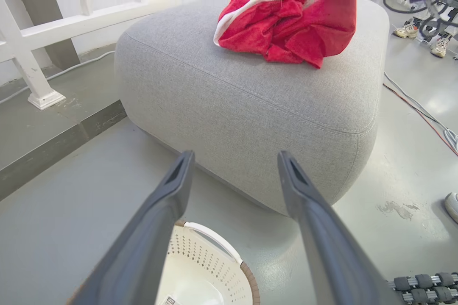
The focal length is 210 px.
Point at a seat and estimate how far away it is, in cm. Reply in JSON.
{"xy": [255, 106], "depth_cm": 31.9}
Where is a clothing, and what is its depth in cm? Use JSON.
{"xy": [289, 29], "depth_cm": 31.4}
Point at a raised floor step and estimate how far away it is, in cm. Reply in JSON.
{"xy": [43, 148], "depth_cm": 48.6}
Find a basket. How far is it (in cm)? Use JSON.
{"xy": [212, 262], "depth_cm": 37.8}
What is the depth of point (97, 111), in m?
0.58
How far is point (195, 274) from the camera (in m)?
0.41
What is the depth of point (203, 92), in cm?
34.4
